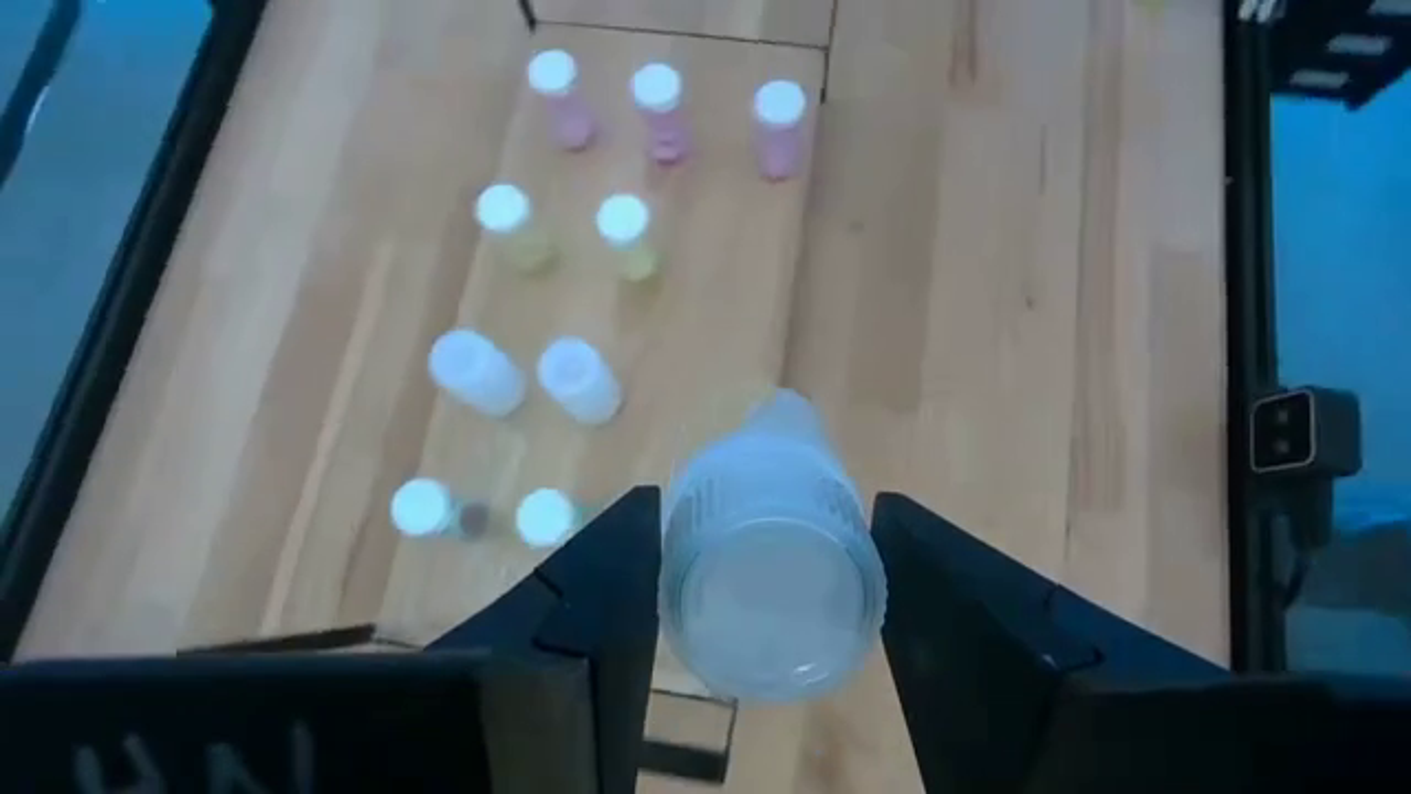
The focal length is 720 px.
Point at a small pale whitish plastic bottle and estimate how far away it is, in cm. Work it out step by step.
Location: (552, 67)
Endpoints: (544, 51), (578, 149)
Size in the image = √((578 - 544)² + (149 - 51)²) = 104 px
Real size ≈ 6.2 cm
Distance = focal length · real size / size in the image = 720 · 6.2 / 104 = 42.9 cm
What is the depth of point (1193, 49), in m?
0.508
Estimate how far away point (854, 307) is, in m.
0.466
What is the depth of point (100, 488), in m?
0.456
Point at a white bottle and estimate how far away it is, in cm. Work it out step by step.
Location: (472, 367)
Endpoints: (458, 399), (495, 347)
Size in the image = √((495 - 458)² + (399 - 347)²) = 64 px
Real size ≈ 3.2 cm
Distance = focal length · real size / size in the image = 720 · 3.2 / 64 = 36.0 cm
